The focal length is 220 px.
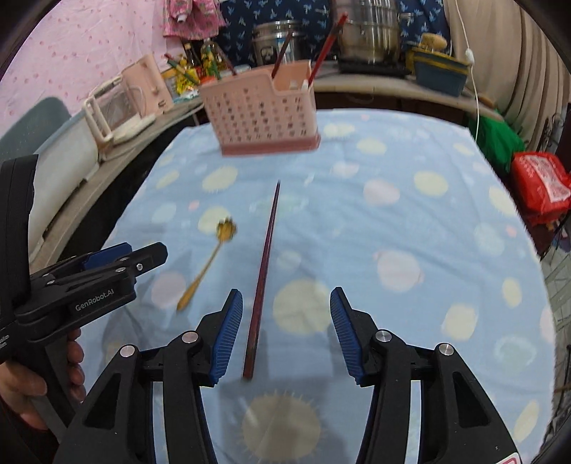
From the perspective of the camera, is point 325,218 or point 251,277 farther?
point 325,218

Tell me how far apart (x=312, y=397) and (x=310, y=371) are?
0.022 meters

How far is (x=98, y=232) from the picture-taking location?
564 millimetres

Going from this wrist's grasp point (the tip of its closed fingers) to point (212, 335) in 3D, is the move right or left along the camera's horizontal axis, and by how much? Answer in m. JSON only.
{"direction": "left", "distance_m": 0.031}

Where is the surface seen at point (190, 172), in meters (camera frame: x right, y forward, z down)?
(-0.183, 0.376, -0.126)

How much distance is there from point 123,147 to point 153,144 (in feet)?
0.355

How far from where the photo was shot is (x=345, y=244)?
0.218 m

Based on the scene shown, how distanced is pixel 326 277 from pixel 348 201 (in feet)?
0.342

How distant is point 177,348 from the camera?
0.067m

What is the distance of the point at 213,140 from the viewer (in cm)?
45.7

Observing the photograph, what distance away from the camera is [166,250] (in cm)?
16.8

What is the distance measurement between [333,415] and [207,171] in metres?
0.392

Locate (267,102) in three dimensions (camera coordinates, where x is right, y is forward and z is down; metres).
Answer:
(-0.029, 0.286, -0.207)

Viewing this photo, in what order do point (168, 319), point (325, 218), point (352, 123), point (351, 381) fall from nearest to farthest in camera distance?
point (351, 381), point (168, 319), point (325, 218), point (352, 123)

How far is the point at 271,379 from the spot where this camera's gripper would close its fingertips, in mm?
78

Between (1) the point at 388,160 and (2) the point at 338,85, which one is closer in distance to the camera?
(1) the point at 388,160

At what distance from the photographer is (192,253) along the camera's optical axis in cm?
24.8

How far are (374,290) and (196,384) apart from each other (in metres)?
0.165

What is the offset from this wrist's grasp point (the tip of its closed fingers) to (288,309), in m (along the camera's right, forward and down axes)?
(0.000, 0.058, 0.024)

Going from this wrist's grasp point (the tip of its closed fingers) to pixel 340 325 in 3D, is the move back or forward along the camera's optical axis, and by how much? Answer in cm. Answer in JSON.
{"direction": "back", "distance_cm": 3.1}

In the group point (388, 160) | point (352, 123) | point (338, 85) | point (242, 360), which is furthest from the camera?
point (338, 85)

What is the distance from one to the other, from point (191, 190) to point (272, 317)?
0.841ft

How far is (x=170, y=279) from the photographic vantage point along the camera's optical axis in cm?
23.0

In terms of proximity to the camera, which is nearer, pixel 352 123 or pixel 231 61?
pixel 352 123

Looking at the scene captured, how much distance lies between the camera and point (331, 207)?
0.826 ft

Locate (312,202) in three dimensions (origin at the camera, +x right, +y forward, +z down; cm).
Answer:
(3.1, 26.3, -4.5)

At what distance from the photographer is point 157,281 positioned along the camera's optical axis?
231 mm
